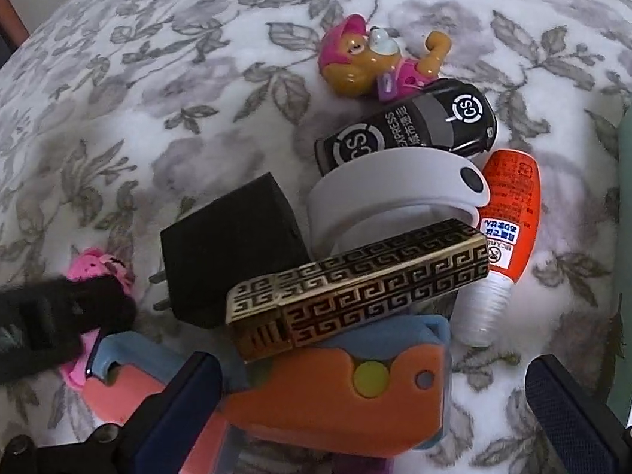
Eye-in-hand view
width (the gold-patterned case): 22 millimetres
